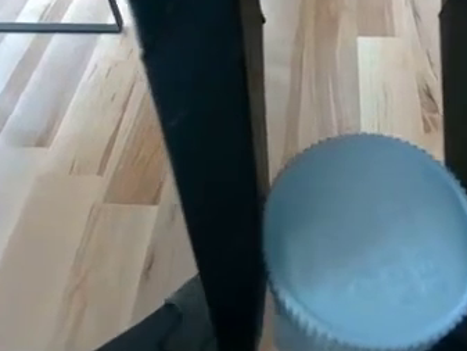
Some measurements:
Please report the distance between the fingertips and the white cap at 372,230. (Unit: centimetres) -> 5.2 centimetres
